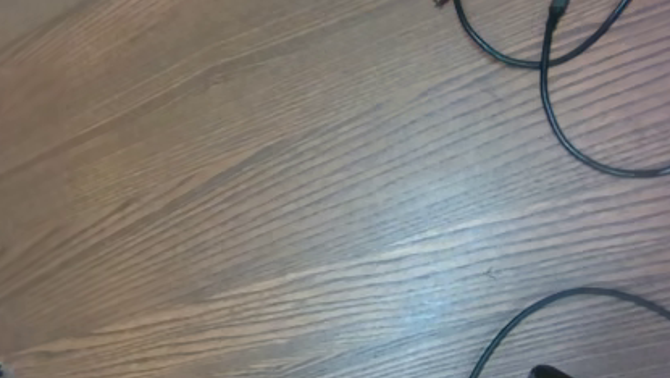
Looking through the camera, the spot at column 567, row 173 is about 41.3 cm away.
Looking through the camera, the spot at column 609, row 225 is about 39.9 cm away.
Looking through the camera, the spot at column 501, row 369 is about 39.9 cm away.
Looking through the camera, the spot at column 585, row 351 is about 38.8 cm away.
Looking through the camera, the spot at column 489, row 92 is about 44.0 cm away.
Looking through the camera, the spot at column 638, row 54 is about 41.6 cm away.
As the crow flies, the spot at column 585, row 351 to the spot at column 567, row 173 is 12.8 cm.
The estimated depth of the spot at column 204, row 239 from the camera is 48.7 cm.
